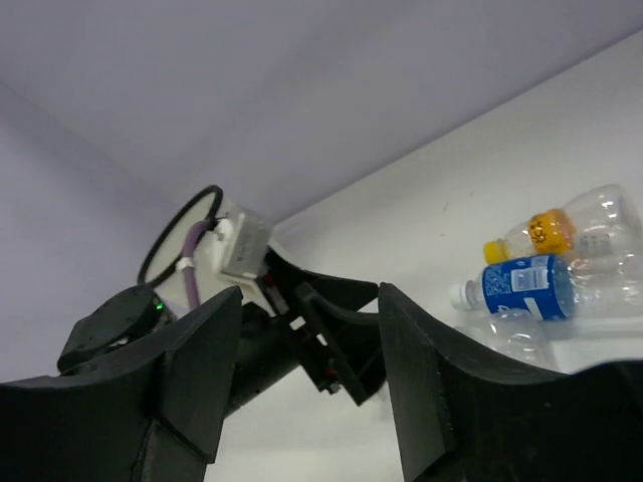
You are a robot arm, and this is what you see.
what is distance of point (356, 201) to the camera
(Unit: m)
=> approximately 0.793 metres
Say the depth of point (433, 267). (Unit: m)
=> approximately 0.542 metres
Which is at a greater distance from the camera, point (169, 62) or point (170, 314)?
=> point (169, 62)
